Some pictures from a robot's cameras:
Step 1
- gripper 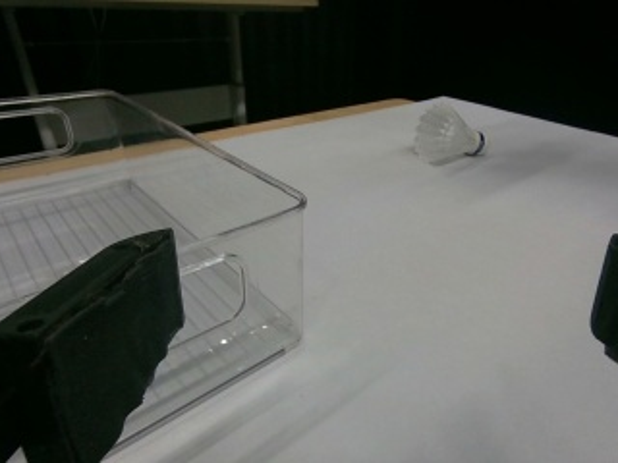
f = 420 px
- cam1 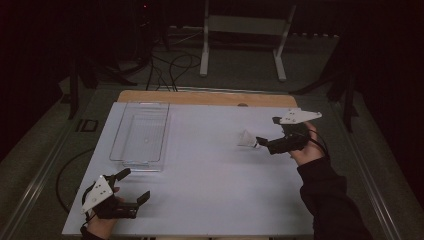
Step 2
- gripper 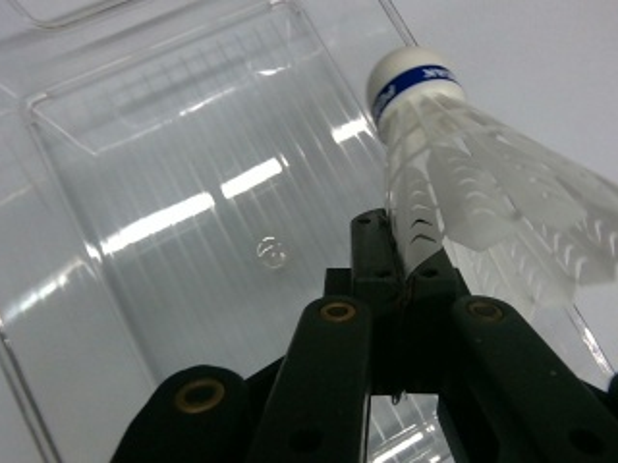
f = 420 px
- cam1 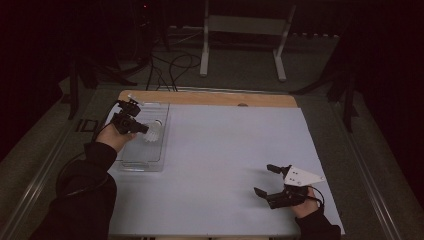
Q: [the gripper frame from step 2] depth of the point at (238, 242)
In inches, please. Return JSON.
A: {"answer_in": 8.2}
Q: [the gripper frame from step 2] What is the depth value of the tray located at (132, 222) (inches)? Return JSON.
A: {"answer_in": 8.2}
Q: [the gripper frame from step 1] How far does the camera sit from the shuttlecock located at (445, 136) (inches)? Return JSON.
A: {"answer_in": 17.1}
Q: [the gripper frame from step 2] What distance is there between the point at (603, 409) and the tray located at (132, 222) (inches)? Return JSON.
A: {"answer_in": 8.0}
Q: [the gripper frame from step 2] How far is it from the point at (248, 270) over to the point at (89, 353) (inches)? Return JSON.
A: {"answer_in": 3.1}
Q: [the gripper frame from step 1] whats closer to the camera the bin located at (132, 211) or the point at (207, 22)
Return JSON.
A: {"answer": "bin located at (132, 211)"}
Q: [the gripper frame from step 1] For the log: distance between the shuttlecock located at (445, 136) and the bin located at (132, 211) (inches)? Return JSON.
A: {"answer_in": 12.1}
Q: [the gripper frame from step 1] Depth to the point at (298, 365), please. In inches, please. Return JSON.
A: {"answer_in": 7.8}
